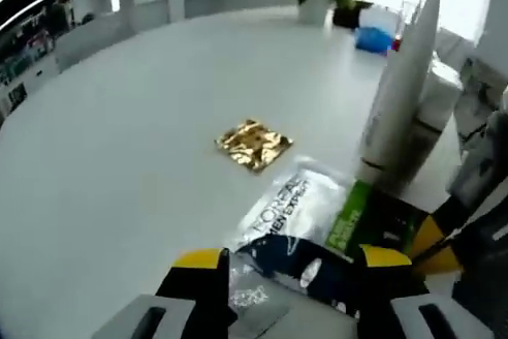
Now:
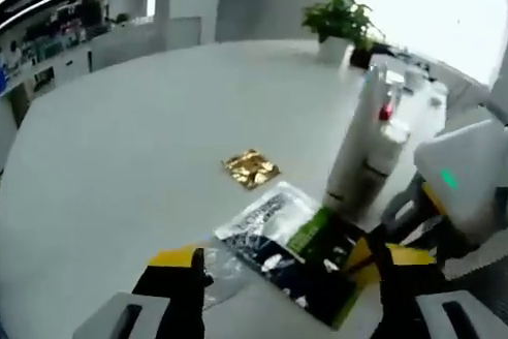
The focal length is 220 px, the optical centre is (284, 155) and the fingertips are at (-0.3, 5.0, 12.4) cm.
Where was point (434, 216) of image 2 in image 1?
[506, 179]
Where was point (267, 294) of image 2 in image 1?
[315, 316]
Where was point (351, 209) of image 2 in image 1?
[391, 180]
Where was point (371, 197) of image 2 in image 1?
[419, 163]
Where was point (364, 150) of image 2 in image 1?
[416, 100]
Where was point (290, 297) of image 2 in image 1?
[346, 313]
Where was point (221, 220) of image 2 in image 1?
[230, 221]
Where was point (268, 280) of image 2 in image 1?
[310, 297]
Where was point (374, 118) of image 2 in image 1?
[430, 54]
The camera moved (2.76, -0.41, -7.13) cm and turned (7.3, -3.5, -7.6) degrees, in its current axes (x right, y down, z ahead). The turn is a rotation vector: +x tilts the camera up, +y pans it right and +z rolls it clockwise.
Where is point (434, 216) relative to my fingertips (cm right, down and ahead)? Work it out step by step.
Match in image 1: (506, 179)
Lens distortion: too large to triangulate
Depth ≈ 13.5 cm
Right of the camera ≈ 11.5 cm
Down from the camera ≈ 4.7 cm
Offset = (right, down, depth) − fingertips = (11.5, 4.7, 13.5) − (-0.3, 5.0, 12.4) = (11.8, -0.3, 1.1) cm
Would the fingertips close on that exact spot? no
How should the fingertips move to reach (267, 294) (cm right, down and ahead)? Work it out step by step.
Match in image 1: (315, 316)
Lens distortion: too large to triangulate
Depth ≈ 17.2 cm
Right of the camera ≈ -1.5 cm
Down from the camera ≈ 12.7 cm
Offset = (right, down, depth) − fingertips = (-1.5, 12.7, 17.2) − (-0.3, 5.0, 12.4) = (-1.2, 7.7, 4.8) cm
Would the fingertips close on that exact spot? no
